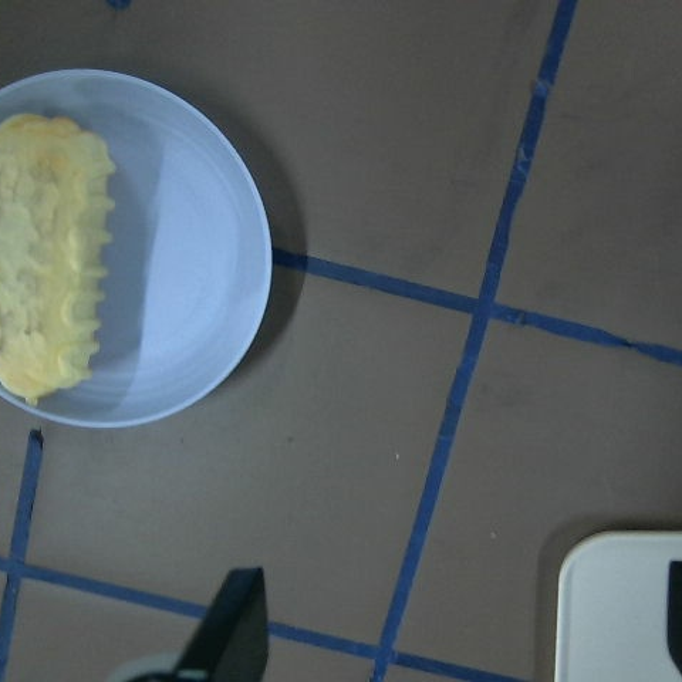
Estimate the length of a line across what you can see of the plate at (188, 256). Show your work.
True span ~ 19.7 cm
Opposite edges: (113, 73), (113, 426)
Apparent span = 426 - 73 = 353 px
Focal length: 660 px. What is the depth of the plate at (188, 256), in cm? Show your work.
Depth = focal length * true span / apparent span = 660 * 19.7 / 353 = 36.8 cm
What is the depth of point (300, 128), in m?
0.379
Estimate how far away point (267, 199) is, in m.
0.386
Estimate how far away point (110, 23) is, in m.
0.372
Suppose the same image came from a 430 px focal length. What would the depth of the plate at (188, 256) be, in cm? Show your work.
Depth = focal length * true span / apparent span = 430 * 19.7 / 353 = 24.0 cm
